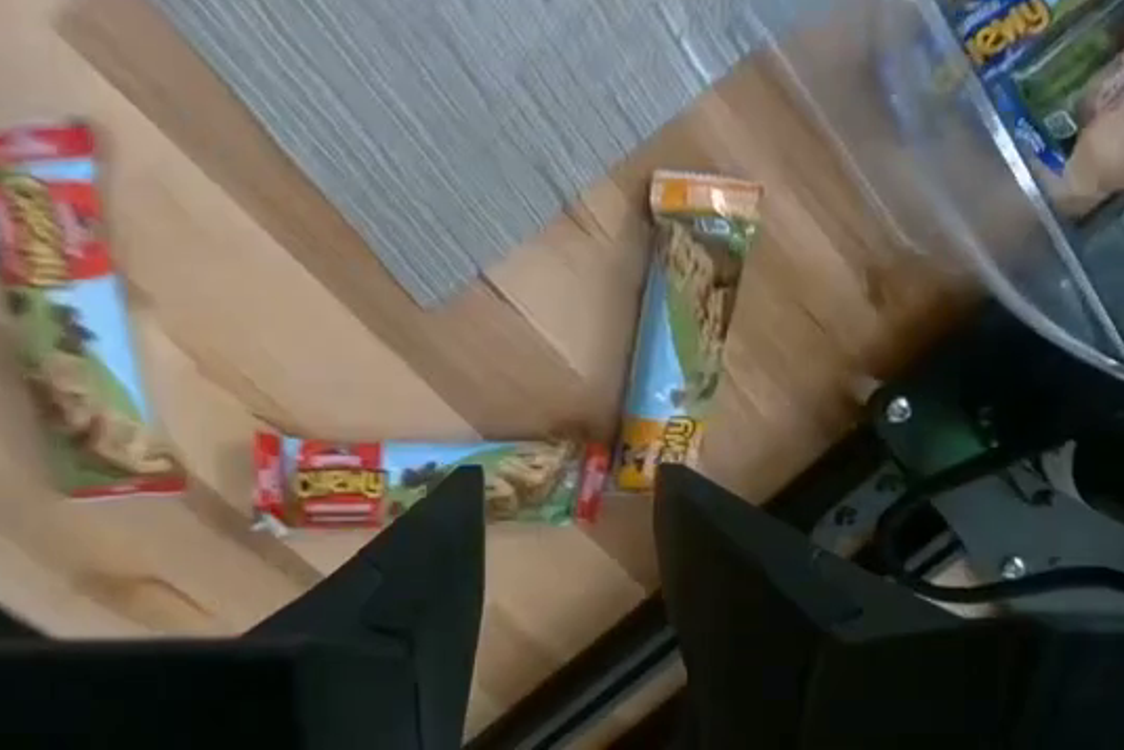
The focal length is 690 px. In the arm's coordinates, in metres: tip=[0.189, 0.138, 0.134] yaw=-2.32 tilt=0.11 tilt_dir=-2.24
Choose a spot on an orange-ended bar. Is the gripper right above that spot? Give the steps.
Orange-ended bar: at (685, 330)
Spot straight below the gripper: (490, 280)
Error right in the image ≈ 0.076 m
Error up in the image ≈ -0.021 m
Image right, in the arm's axes = (cos(yaw), sin(yaw)) = (cos(-2.32), sin(-2.32)) = (-0.681, -0.732)
Image up, in the arm's axes = (-sin(yaw), cos(yaw)) = (0.732, -0.681)
Move = error right * image right + error up * image up = 0.076 * (-0.681, -0.732) + (-0.021) * (0.732, -0.681) = (-0.067, -0.041) m
Goal = tip + move = (0.189, 0.138) + (-0.067, -0.041) = (0.122, 0.097) m
Distance to move = sqrt((-0.067)^2 + (-0.041)^2) = 0.079 m
Lined up (within 0.02 m)? 0.079 >= 0.02, so no
